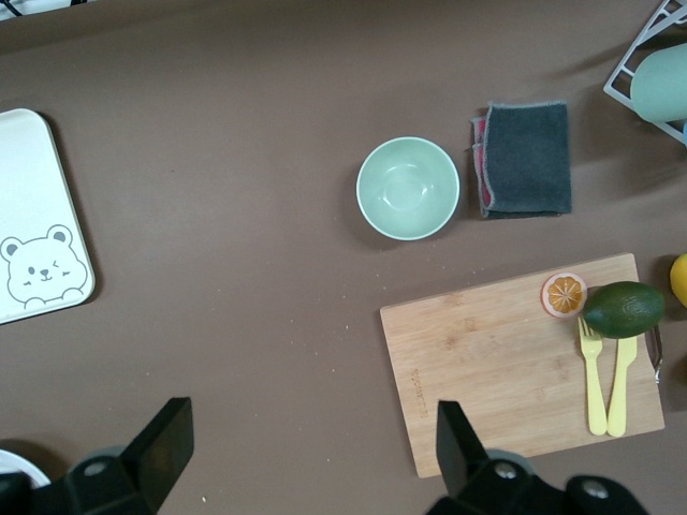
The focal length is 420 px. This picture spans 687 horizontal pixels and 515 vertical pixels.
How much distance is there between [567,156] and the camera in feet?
1.68

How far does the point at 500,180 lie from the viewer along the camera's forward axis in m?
0.50

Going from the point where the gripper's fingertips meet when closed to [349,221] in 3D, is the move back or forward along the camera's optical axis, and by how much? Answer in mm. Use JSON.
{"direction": "forward", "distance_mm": 382}

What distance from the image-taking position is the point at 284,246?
21.74 inches

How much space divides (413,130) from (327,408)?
388 millimetres

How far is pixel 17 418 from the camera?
59.0 centimetres

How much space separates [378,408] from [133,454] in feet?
1.60

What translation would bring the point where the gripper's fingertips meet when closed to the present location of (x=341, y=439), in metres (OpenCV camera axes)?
(0.005, 0.189, 0.408)

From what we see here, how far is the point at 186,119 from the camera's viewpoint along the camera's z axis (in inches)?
21.39

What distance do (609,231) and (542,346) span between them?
171mm

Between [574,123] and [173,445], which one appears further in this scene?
[574,123]

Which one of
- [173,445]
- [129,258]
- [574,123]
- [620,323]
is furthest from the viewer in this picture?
[129,258]

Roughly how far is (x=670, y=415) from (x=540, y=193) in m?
0.35

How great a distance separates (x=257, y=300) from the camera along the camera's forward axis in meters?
0.56

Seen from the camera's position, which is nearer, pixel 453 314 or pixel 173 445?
pixel 173 445

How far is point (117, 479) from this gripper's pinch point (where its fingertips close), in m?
0.08

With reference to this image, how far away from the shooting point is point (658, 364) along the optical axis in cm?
53.8

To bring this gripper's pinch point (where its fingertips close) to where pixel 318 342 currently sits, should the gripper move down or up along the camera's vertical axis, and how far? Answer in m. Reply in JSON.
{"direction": "down", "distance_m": 0.053}

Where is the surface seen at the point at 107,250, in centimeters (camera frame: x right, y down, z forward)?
(-32.5, -1.2, 56.3)

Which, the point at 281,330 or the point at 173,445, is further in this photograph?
the point at 281,330

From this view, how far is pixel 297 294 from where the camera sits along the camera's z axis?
55.7cm

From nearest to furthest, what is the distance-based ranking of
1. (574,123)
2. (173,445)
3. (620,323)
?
(173,445), (620,323), (574,123)

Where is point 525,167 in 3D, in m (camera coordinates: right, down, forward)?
(0.220, -0.113, 0.509)

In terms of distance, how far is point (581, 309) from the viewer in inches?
20.73

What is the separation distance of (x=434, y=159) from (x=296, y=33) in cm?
24.1

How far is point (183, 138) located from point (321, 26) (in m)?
0.23

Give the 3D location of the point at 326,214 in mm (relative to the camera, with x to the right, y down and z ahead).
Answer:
(-26, -59, 546)
